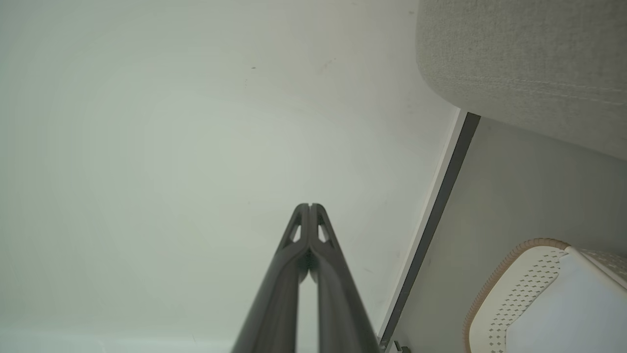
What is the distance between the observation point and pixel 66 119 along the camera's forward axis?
56.6 centimetres

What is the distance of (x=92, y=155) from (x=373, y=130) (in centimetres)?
74.5

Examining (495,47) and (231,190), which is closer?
(495,47)

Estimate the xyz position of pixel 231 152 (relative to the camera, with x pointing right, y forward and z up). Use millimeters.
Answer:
(-216, 638, 111)

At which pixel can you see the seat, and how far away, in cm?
[519,64], 17.8 cm

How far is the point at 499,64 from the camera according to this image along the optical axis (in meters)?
0.198

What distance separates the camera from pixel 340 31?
1.728 ft

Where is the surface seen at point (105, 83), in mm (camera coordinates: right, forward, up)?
(-482, 539, 258)

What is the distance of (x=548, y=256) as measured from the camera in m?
0.359

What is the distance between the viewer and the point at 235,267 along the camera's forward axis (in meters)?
0.825

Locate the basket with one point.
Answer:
(509,284)

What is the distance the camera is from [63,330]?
920 mm

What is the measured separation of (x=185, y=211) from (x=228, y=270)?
0.853ft

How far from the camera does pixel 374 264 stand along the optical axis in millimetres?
861

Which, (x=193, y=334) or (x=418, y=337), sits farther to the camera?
(x=193, y=334)

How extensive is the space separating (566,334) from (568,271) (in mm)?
100

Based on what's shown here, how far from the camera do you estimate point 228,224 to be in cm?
74.3

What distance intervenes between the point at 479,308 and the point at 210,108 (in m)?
0.720

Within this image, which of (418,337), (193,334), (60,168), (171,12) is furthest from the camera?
(193,334)
